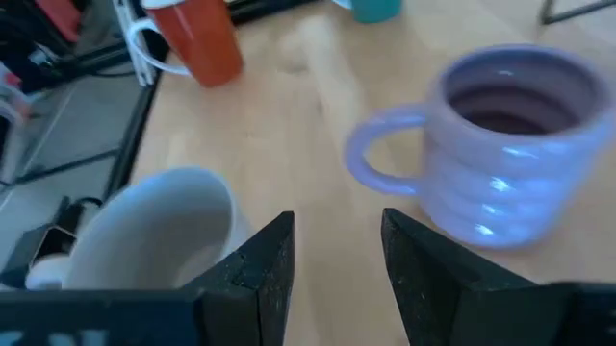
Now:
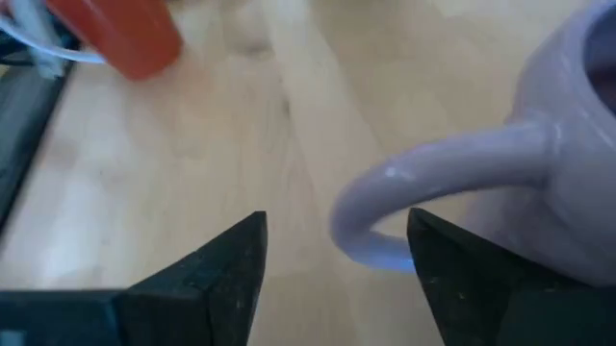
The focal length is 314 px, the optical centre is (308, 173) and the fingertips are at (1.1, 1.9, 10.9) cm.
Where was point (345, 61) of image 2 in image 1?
[362, 79]
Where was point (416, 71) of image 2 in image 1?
[408, 86]
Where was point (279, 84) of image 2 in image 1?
[315, 93]
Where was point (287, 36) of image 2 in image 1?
[322, 60]
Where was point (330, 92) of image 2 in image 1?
[351, 99]
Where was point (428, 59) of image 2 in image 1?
[417, 78]
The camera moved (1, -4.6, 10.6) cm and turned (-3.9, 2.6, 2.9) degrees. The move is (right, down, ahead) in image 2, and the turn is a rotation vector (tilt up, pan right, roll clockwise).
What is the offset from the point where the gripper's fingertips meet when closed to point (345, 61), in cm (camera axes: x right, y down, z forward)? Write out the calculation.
Match in image 1: (362, 79)
Lens distortion: small
Corrected for the turn = (362, 79) rotated by (3.9, -2.6, -2.9) degrees = (343, 54)
Disparity in y = 54 - 61 = -7 px, too small to triangulate
Depth by eye: about 25.3 cm
Right of the camera = (x - centre x) * depth / focal length = (345 - 308) * 25.3 / 314 = 3.0 cm
Down from the camera = (y - centre y) * depth / focal length = (61 - 173) * 25.3 / 314 = -9.0 cm
Offset = (right, down, depth) - fingertips = (3.0, -9.0, 25.3) - (1.1, 1.9, 10.9) = (1.9, -10.9, 14.4) cm
Between the fingers? no
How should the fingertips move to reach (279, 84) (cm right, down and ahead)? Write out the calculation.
Match in image 1: (315, 93)
Lens distortion: small
Corrected for the turn = (315, 93) rotated by (3.9, -2.6, -2.9) degrees = (296, 70)
Disparity in x = 296 - 279 = 17 px
Pixels from centre = 296 - 308 = -12 px
Depth = (focal length * move right - pixels from centre * move ahead) / disparity = (314 * 1 - (-12) * 10.6) / 17 = (314 - (-127.2)) / 17 = 441.2 / 17 = 26.0 cm
Right of the camera = (x - centre x) * depth / focal length = (279 - 308) * 26.0 / 314 = -2.4 cm
Down from the camera = (y - centre y) * depth / focal length = (84 - 173) * 26.0 / 314 = -7.4 cm
Offset = (right, down, depth) - fingertips = (-2.4, -7.4, 26.0) - (1.1, 1.9, 10.9) = (-3.5, -9.3, 15.1) cm
Between the fingers? no
